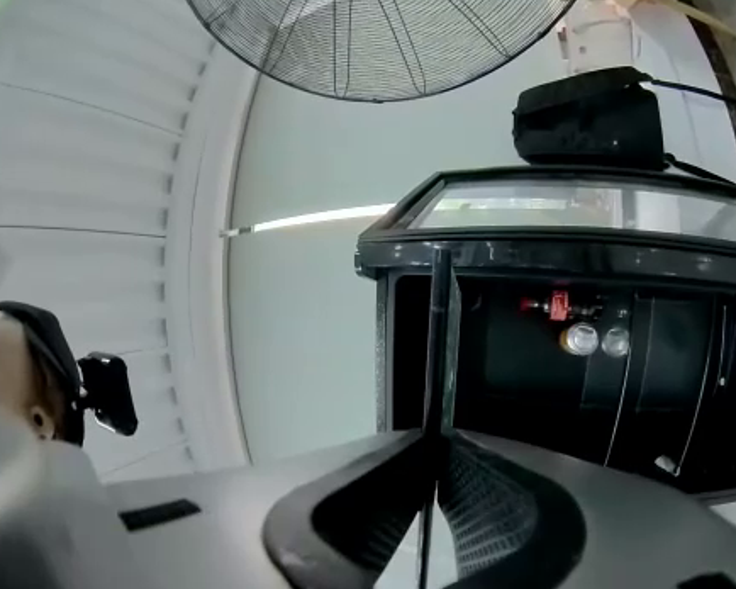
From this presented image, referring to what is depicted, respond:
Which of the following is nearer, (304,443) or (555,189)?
(555,189)

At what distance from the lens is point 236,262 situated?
1711mm

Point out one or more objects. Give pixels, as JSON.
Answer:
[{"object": "shelf", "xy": [443, 325]}]

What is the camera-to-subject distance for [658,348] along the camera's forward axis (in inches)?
13.23

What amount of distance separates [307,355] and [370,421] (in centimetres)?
47.5

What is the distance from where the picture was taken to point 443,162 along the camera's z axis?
945mm

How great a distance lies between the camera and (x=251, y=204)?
162.5 cm

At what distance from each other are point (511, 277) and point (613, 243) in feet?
0.402

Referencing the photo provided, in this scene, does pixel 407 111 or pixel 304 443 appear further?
pixel 304 443

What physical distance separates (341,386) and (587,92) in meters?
1.520

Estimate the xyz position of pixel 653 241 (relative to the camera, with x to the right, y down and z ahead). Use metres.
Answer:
(0.281, -0.061, 0.154)

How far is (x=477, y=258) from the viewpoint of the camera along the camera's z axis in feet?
0.887

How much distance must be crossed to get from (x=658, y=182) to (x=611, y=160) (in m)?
0.256

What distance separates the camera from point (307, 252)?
4.394ft

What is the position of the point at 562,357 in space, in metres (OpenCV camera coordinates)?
(0.431, 0.142, 0.453)

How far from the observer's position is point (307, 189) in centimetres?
134.8

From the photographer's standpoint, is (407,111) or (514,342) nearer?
(514,342)

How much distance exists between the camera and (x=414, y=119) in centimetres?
101.6
